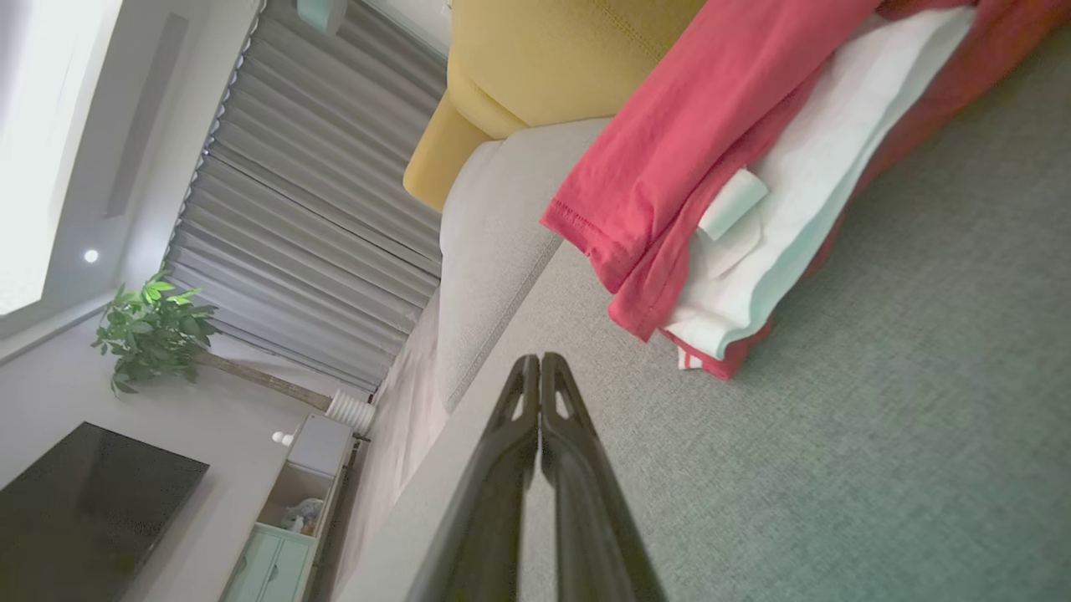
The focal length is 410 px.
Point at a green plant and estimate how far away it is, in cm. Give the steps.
Pixel: (150, 326)
Edges: (128, 393), (175, 289)
Apparent size = √((175 − 128)² + (393 − 289)²) = 114 px
True size ≈ 75.9 cm
Distance = focal length × true size / apparent size = 410 × 75.9 / 114 = 273.0 cm
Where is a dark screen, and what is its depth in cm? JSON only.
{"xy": [83, 500], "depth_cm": 191.1}
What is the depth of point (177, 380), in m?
2.95
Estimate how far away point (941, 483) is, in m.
0.10
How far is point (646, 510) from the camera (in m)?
0.17
